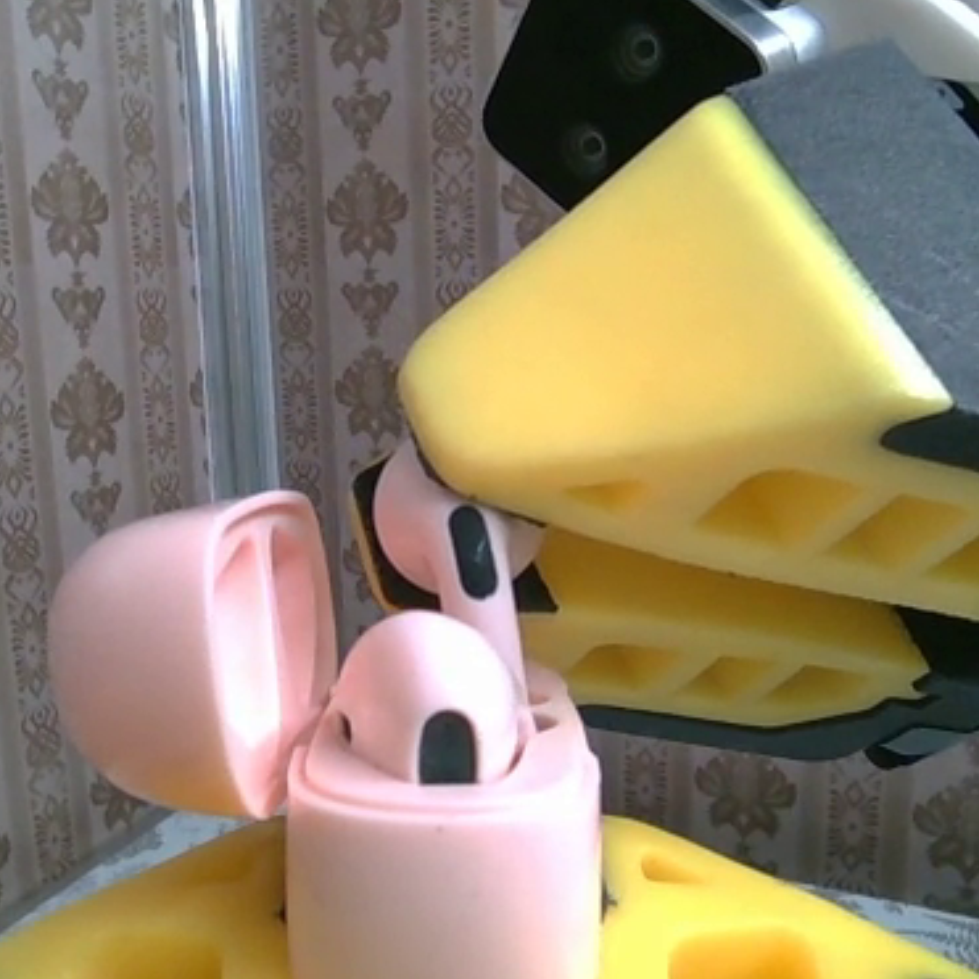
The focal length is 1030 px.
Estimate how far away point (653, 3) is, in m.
0.149
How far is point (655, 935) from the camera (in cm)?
6.7
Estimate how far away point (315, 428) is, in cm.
81.6
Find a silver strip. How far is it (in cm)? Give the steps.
Location: (217, 104)
Edge pixels: (192, 182), (258, 178)
Size in the image = sqrt((258 - 192)^2 + (182 - 178)^2) = 66 px
True size: about 5.0 cm
Depth = focal length * true size / size in the image = 1030 * 5.0 / 66 = 78.0 cm
